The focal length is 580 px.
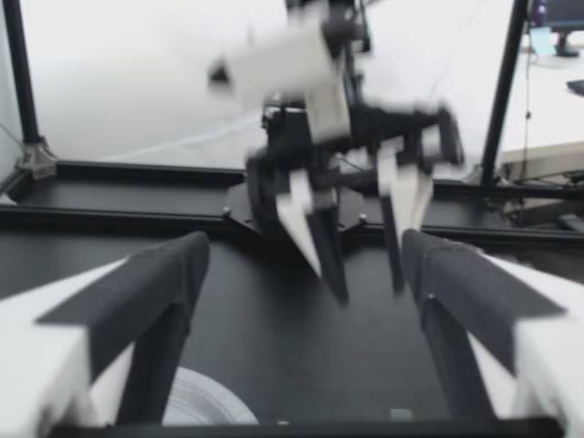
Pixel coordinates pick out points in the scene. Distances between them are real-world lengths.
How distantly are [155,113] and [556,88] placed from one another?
106.6 cm

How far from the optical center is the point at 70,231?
2.551ft

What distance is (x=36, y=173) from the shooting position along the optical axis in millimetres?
920

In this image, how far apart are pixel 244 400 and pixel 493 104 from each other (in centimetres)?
61.4

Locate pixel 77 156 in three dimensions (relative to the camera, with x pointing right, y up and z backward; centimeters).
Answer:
(-40.1, 10.3, -100.3)

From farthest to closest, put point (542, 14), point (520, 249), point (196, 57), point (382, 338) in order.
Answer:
point (542, 14)
point (196, 57)
point (520, 249)
point (382, 338)

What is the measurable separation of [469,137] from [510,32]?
212 millimetres

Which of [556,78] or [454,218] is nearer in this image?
[454,218]

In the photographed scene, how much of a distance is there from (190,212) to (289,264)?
0.650 feet

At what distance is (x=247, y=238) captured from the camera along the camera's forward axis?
779 mm

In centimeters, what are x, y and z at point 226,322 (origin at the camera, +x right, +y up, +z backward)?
(-8.8, -11.3, -61.9)

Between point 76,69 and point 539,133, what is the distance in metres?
0.897

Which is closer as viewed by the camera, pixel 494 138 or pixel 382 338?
pixel 382 338

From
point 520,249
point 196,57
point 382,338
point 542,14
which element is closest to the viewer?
point 382,338

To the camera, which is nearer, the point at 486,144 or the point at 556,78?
the point at 486,144

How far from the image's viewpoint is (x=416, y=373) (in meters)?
0.564

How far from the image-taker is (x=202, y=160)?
1088 mm

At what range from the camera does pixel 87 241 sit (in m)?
0.756

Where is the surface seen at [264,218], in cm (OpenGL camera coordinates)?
(-6.1, -0.3, -77.9)

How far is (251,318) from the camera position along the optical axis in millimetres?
628

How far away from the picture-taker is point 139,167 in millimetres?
940

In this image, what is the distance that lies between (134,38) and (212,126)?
0.203m

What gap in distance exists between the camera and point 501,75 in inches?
34.56
